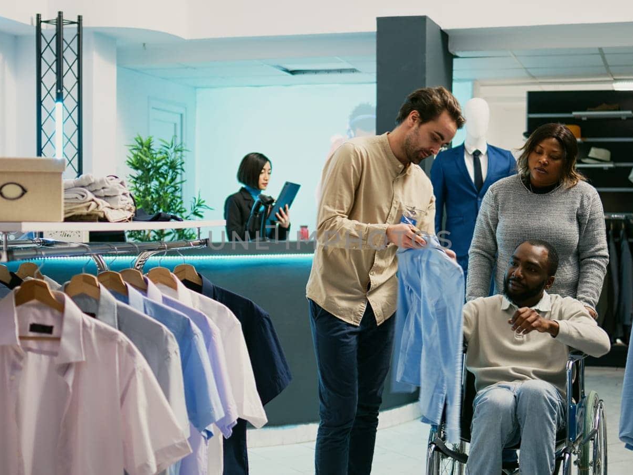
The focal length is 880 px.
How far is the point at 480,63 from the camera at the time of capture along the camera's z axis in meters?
8.11

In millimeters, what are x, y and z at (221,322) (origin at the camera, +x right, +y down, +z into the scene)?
(-270, 243, 2502)

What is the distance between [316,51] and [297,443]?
3.52 m

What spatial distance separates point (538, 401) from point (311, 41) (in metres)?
4.86

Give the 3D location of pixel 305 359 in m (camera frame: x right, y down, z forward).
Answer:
(-0.06, 0.65, 4.67)

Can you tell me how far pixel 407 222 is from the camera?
2784mm

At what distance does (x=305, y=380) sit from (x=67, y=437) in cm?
271

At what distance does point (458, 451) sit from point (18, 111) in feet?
18.1

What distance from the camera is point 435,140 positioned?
281 cm

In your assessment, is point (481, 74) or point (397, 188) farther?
point (481, 74)

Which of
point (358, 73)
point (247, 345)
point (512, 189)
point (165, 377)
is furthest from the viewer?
point (358, 73)

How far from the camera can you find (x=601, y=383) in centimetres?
649

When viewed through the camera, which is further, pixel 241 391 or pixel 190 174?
pixel 190 174

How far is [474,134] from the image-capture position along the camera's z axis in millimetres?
5047

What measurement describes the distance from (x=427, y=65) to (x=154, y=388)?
4276 millimetres

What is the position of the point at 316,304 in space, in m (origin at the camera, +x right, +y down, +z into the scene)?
(0.00, 0.22, 2.89)

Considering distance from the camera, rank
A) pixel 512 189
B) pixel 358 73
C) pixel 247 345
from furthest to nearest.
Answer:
pixel 358 73
pixel 512 189
pixel 247 345

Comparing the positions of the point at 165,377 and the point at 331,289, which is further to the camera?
the point at 331,289

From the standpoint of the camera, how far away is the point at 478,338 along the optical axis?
2.94 meters

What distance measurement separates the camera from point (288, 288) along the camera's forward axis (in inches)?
182

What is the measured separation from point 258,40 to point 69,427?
551cm

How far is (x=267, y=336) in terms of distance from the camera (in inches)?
105

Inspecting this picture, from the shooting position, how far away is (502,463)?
8.95ft
